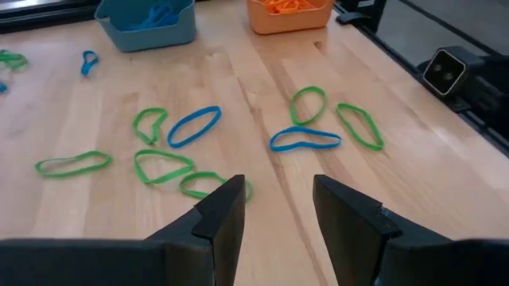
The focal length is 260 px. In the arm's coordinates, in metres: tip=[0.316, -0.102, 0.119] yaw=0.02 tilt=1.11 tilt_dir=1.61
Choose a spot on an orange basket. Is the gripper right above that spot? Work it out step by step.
Orange basket: at (278, 16)
Going straight down, the gripper lands at: (276, 280)
Gap right in the image: about 0.024 m
Gap up in the image: about 0.377 m
Image right, in the arm's axes = (cos(yaw), sin(yaw)) = (cos(0.02), sin(0.02)) = (1.000, 0.020)
Image up, in the arm's axes = (-sin(yaw), cos(yaw)) = (-0.020, 1.000)
Move = gap right * image right + gap up * image up = 0.024 * (1.000, 0.020) + 0.377 * (-0.020, 1.000) = (0.016, 0.377) m
New position = tip + move = (0.316, -0.102) + (0.016, 0.377) = (0.332, 0.275) m
Distance to move = sqrt(0.016^2 + 0.377^2) = 0.377 m
Lined up (within 0.02 m)? 0.377 >= 0.02, so no
